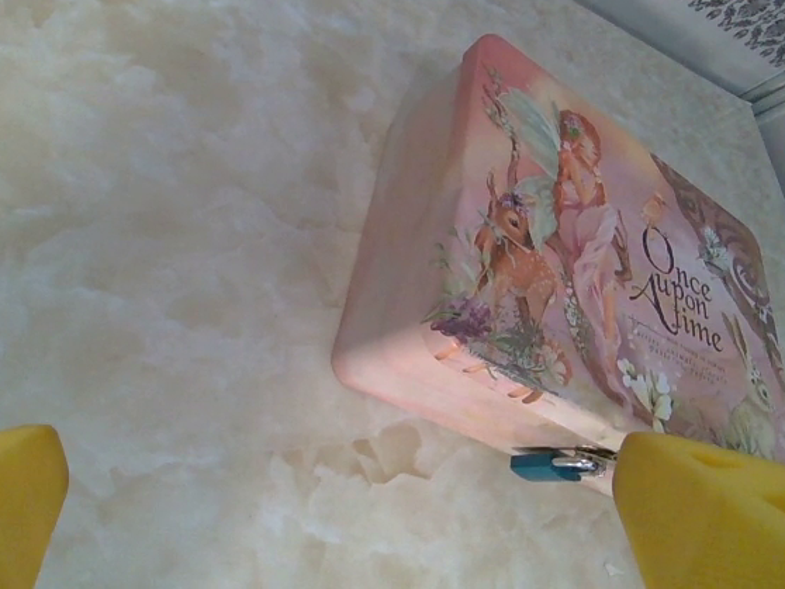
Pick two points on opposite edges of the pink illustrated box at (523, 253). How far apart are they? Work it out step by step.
Real span ≈ 25.2 cm
Endpoints: (375, 191), (779, 360)
Span in pixels = sqrt((779 - 375)^2 + (360 - 191)^2) = 438 px
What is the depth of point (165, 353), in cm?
22.9
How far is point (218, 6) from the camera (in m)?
0.31
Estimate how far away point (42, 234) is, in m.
0.22
